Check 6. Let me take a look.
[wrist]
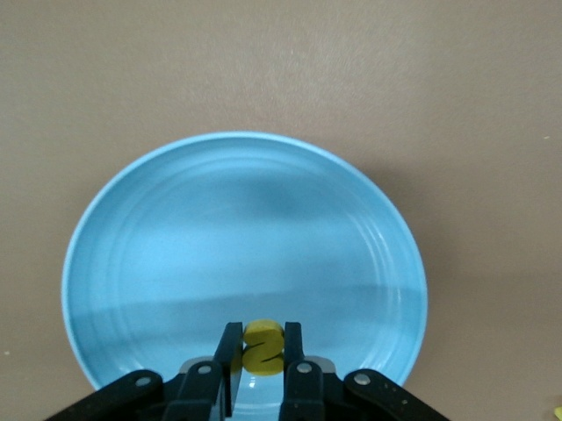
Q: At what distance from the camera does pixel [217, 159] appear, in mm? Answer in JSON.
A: {"value_mm": 179}
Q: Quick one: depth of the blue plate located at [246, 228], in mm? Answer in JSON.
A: {"value_mm": 196}
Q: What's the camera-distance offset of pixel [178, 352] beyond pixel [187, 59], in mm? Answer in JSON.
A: {"value_mm": 31}
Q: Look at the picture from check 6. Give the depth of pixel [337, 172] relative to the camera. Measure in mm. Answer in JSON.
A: {"value_mm": 174}
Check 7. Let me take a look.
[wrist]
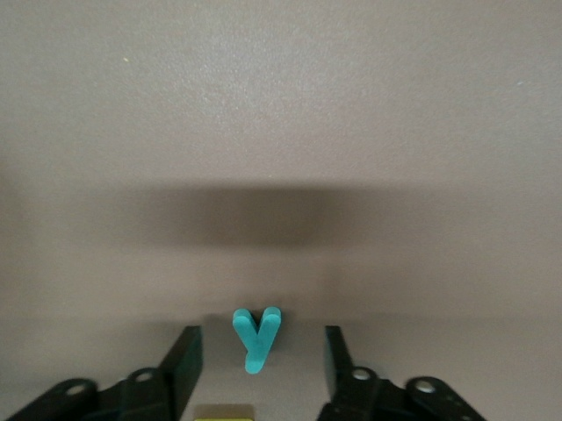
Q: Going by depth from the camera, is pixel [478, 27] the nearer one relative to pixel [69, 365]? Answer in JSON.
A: {"value": true}
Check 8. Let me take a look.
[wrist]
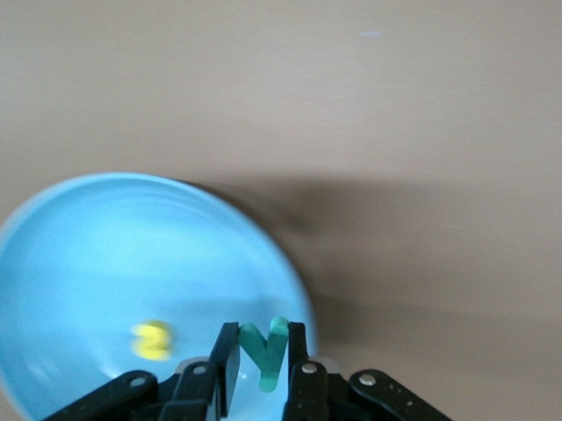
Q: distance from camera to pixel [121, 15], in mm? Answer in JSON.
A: {"value_mm": 186}
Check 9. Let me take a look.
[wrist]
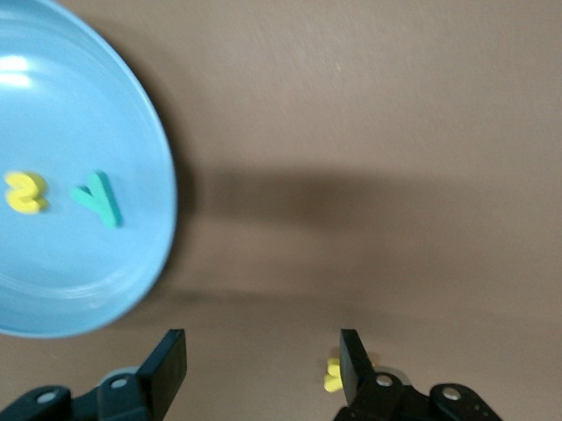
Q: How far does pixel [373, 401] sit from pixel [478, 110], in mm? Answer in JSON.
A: {"value_mm": 159}
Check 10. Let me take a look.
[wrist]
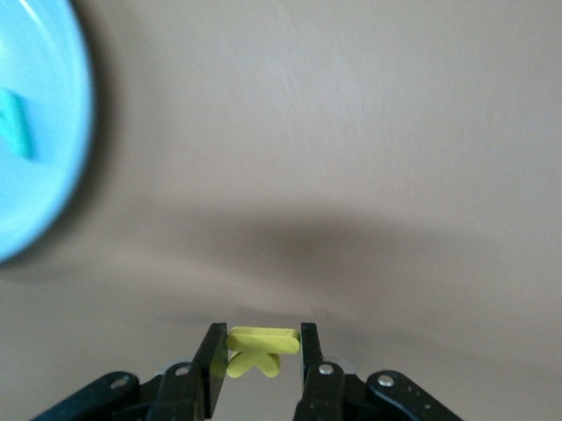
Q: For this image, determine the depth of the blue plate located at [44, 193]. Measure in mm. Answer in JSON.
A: {"value_mm": 171}
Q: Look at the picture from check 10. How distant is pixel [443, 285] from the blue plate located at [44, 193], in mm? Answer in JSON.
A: {"value_mm": 215}
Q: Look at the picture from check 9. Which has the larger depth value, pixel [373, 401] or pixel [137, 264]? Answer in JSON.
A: {"value": "pixel [137, 264]"}
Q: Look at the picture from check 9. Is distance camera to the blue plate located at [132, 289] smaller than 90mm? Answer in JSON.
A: {"value": false}
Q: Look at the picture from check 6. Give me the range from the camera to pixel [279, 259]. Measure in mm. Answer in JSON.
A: {"value_mm": 200}
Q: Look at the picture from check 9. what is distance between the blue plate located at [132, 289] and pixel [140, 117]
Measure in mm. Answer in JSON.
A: {"value_mm": 100}
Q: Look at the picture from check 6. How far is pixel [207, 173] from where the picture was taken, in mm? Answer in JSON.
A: {"value_mm": 184}
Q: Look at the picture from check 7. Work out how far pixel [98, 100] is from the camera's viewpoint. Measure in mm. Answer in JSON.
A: {"value_mm": 148}
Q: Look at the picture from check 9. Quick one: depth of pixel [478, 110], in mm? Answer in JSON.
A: {"value_mm": 181}
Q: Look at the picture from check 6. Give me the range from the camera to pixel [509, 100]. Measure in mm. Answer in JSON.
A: {"value_mm": 185}
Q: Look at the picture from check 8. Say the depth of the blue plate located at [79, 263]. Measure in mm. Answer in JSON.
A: {"value_mm": 211}
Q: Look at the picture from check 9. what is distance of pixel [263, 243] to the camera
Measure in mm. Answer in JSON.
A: {"value_mm": 210}
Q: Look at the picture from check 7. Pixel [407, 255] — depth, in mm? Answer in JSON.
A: {"value_mm": 168}
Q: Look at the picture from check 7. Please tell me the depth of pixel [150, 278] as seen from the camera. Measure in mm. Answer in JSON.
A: {"value_mm": 165}
